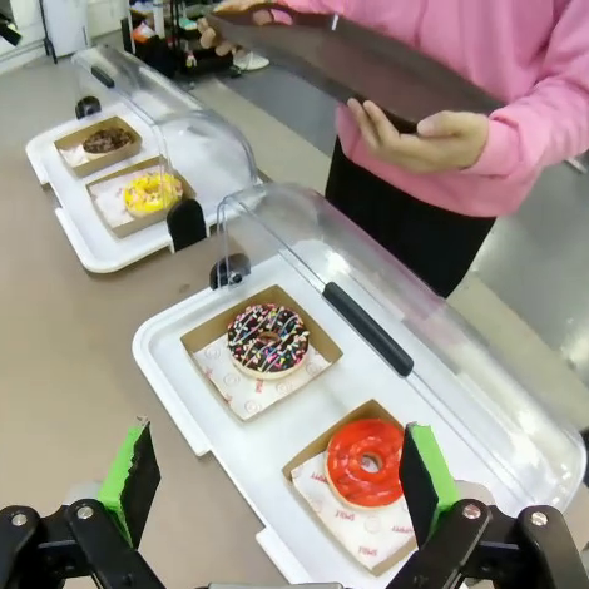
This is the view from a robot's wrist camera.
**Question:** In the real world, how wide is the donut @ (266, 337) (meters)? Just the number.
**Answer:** 0.088

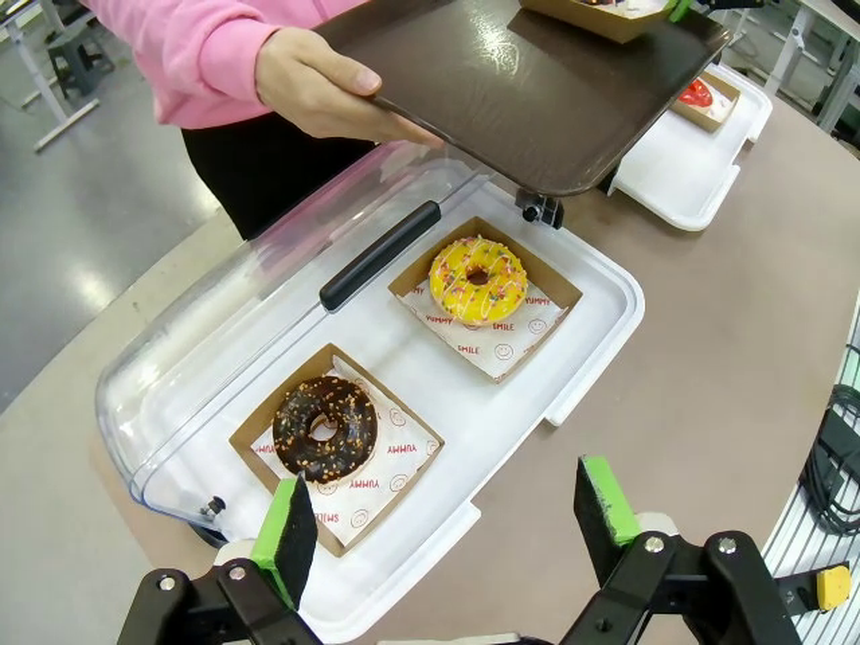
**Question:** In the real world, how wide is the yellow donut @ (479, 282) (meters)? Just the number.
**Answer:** 0.090

